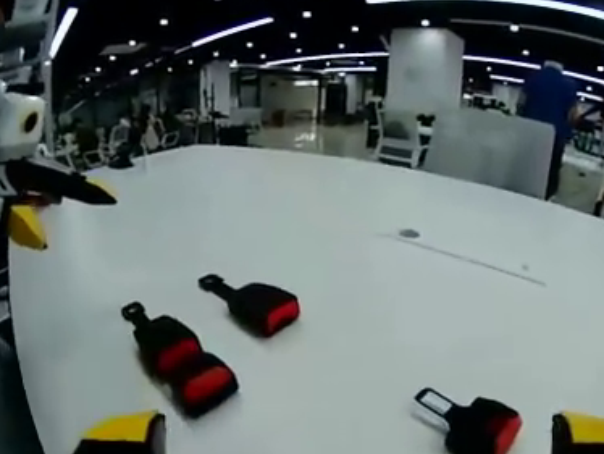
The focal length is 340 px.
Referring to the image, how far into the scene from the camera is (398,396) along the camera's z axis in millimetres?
248

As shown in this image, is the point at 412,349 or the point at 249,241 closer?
the point at 412,349

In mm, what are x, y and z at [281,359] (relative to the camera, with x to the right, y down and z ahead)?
(-21, 122, 299)

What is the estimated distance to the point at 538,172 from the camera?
0.939 metres

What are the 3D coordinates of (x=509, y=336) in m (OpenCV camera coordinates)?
(0.225, 0.116, 0.308)

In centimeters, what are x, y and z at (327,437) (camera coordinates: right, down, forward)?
(1.5, 15.3, 21.5)

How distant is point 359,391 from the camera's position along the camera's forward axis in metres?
0.257

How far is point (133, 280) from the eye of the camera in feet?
1.457

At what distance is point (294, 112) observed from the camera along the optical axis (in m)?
6.413

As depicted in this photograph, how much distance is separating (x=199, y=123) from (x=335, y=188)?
5415 mm

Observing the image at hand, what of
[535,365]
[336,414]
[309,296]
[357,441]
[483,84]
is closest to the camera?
[357,441]

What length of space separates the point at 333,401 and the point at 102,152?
515.1 centimetres

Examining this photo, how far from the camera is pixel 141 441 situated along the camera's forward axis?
0.084 metres

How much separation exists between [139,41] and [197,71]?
140.8 cm

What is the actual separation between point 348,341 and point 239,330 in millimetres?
113

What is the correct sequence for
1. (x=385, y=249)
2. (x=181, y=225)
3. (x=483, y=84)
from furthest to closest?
1. (x=483, y=84)
2. (x=181, y=225)
3. (x=385, y=249)

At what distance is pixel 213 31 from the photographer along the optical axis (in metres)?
5.541

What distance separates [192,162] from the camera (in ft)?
4.446

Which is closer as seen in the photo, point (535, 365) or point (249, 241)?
point (535, 365)

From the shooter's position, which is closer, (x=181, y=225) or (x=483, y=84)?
(x=181, y=225)

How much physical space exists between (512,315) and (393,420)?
0.737 feet

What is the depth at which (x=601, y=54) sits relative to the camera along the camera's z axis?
11.199ft

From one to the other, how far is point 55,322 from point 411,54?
20.050ft
